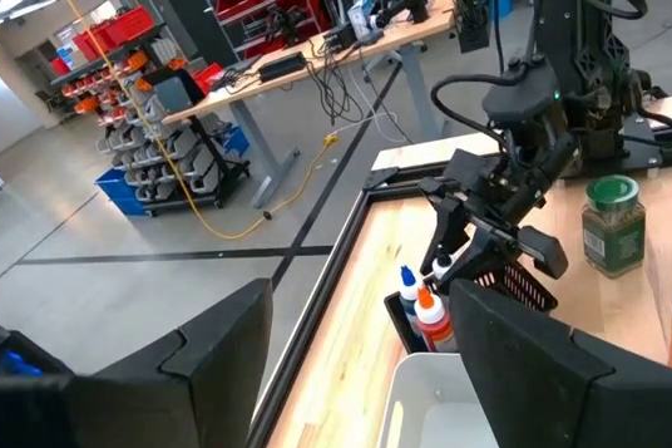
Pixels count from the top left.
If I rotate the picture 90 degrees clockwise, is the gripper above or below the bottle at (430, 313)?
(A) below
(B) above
(B) above

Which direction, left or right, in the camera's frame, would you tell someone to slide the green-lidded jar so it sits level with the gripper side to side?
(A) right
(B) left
(B) left

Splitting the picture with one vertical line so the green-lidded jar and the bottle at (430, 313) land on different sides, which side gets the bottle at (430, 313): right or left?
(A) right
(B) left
(B) left

